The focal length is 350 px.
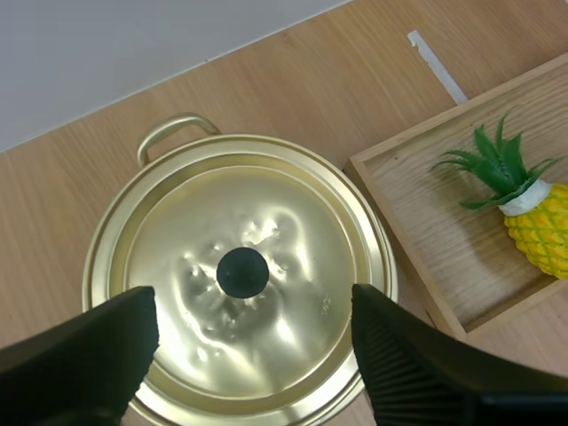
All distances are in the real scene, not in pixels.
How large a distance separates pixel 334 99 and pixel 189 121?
0.154 meters

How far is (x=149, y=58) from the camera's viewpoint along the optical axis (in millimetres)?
280

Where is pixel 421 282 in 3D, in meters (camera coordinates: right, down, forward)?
(0.096, 0.052, 0.252)

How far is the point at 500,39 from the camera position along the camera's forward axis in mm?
331

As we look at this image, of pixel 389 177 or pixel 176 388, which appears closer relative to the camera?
pixel 176 388

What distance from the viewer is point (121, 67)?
0.273m

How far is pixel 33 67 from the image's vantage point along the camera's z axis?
23.6 cm

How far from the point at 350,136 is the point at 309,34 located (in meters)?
0.112

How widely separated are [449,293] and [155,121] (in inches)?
11.08

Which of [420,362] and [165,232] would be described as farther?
[165,232]

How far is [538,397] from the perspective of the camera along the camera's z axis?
0.158 ft

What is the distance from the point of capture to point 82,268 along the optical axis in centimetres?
26.9

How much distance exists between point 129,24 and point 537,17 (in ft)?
1.232

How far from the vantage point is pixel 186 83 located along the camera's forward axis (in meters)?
0.311

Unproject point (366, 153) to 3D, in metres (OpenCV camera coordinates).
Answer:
(0.060, -0.047, 0.272)

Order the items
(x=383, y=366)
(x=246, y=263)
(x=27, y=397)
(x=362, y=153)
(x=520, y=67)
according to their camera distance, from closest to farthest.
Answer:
(x=27, y=397) < (x=383, y=366) < (x=246, y=263) < (x=362, y=153) < (x=520, y=67)

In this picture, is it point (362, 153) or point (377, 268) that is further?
point (362, 153)

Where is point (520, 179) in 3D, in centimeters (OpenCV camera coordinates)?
(16.0, -2.3, 23.8)

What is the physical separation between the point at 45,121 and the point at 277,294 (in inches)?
9.76

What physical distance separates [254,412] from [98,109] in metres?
0.276

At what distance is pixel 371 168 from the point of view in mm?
285

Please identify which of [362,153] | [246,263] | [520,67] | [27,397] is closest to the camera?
[27,397]

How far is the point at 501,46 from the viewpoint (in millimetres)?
329
